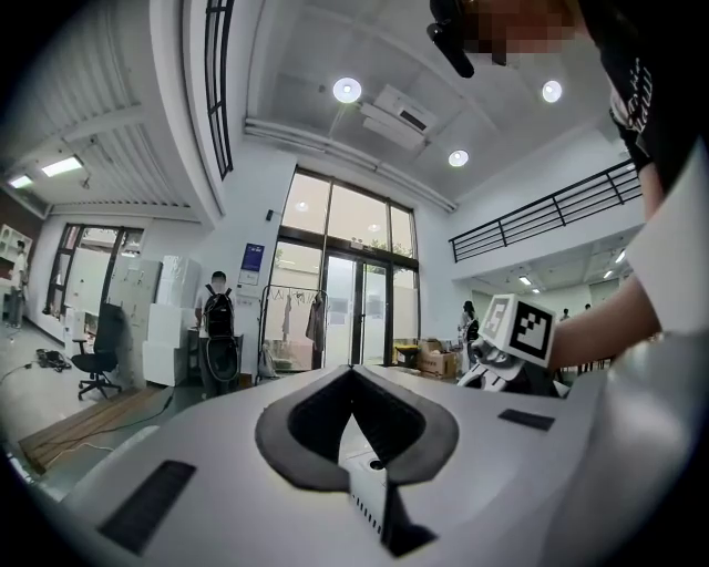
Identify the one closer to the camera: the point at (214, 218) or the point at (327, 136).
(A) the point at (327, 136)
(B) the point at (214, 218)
B
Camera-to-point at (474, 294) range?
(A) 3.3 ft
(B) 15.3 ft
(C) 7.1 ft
B
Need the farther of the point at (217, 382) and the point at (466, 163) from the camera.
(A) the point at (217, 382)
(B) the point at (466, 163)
B
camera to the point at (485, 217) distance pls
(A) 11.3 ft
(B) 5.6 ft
A
